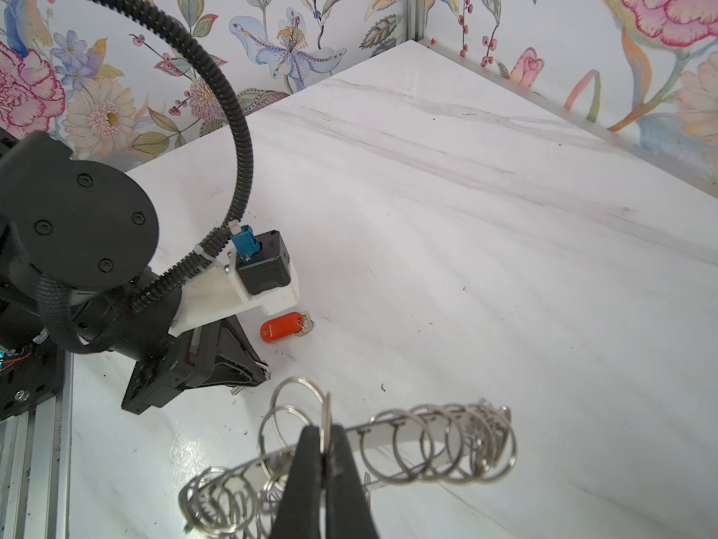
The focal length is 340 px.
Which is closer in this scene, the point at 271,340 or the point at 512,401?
the point at 512,401

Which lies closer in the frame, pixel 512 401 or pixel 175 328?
pixel 175 328

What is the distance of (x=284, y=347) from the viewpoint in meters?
0.349

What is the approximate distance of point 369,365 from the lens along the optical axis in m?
0.333

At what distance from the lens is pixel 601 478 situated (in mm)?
277

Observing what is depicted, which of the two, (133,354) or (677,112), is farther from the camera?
(677,112)

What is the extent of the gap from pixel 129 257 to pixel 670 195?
527 mm

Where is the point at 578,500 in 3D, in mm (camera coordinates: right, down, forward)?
(155, 154, 271)

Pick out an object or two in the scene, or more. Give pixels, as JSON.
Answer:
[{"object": "keyring", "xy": [376, 438]}]

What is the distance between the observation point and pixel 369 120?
21.69 inches

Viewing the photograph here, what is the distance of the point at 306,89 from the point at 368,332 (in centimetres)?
48.8

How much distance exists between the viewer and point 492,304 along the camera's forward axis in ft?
1.173

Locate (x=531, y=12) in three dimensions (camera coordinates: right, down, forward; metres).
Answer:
(0.256, -0.363, 0.521)

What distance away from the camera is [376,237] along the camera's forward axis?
1.370ft

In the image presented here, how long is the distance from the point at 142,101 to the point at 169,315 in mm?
519

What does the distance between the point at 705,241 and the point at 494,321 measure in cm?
22.4

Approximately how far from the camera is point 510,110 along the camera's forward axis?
526mm

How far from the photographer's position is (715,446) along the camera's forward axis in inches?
11.19
